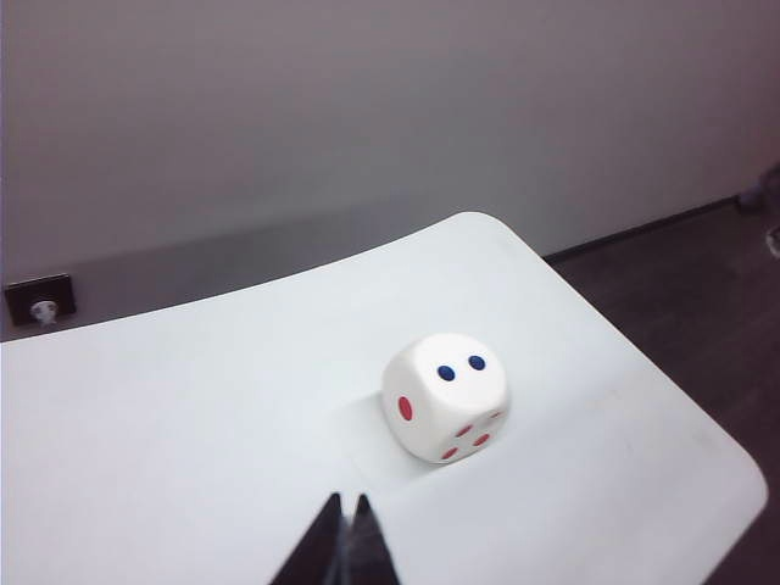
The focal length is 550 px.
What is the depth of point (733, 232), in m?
2.361
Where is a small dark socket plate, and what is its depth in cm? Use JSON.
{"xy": [40, 301], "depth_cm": 86.5}
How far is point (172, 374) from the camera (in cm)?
46.5
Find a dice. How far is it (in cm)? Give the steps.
Pixel: (447, 395)
Opposite edges: (392, 432), (498, 361)
Size in the image = √((498 - 392)² + (432 - 361)²) = 128 px
Real size ≈ 10.8 cm
Depth = focal length × real size / size in the image = 550 × 10.8 / 128 = 46.4 cm
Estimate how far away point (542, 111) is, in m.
1.205
